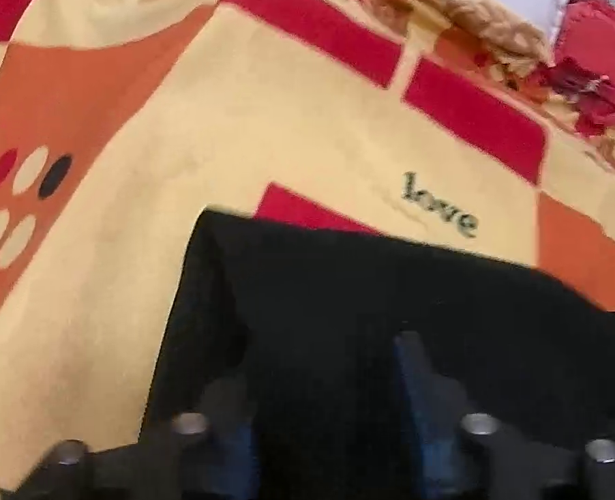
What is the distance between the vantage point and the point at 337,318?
0.144m

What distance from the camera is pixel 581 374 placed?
0.539 ft

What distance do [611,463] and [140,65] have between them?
11.28 inches

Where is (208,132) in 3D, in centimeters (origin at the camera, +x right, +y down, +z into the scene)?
(-5.2, -6.1, 20.9)

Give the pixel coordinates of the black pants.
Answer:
[425, 335]

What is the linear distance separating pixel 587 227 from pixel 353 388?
26.6cm

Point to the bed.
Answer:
[97,117]

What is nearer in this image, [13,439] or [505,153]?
[13,439]

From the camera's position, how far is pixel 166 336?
0.140 meters

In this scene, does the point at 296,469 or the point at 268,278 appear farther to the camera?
the point at 268,278

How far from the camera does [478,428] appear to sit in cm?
7.6

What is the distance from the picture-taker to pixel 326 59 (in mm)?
244

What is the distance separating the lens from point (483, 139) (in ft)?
0.877

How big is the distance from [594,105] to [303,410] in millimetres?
866

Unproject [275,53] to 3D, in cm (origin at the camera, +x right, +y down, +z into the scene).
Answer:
(-2.1, -11.9, 23.5)

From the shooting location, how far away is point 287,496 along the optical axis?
10.9 centimetres

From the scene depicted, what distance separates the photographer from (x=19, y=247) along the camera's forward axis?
0.199 meters

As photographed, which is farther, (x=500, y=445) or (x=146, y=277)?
(x=146, y=277)

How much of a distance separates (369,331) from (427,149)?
159 millimetres
